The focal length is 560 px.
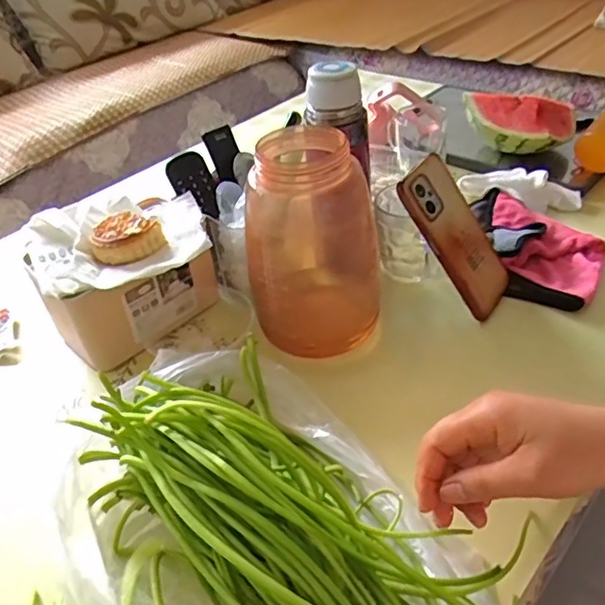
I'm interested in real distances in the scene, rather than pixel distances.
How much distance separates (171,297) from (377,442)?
0.261 m

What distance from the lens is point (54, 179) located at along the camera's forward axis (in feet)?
4.130

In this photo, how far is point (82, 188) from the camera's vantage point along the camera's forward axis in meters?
1.302

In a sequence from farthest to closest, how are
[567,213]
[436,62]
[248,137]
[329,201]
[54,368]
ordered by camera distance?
[436,62] > [248,137] > [567,213] > [54,368] > [329,201]

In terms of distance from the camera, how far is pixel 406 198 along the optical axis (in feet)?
1.741

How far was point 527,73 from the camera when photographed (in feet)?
4.180

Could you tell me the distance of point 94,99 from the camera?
1415 millimetres

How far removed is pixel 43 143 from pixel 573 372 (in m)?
1.200

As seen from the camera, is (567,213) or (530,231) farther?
(567,213)

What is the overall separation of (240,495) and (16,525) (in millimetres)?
217

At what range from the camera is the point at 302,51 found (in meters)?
1.624

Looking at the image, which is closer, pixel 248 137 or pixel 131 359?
pixel 131 359

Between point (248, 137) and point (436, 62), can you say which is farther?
point (436, 62)

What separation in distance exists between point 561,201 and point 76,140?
1.058 meters

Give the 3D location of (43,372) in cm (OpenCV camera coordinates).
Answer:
(-27.1, 7.3, 58.9)

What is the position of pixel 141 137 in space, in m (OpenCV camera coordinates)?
(-0.392, -0.404, 1.377)

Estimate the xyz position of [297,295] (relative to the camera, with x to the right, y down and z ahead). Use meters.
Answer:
(-0.004, -0.006, 0.493)

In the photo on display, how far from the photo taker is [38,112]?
1.401m

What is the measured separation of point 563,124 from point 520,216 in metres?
0.218

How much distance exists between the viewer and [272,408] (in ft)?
1.569

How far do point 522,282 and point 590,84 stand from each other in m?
0.881

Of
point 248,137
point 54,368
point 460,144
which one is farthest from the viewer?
point 248,137

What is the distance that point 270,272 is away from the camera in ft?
1.612
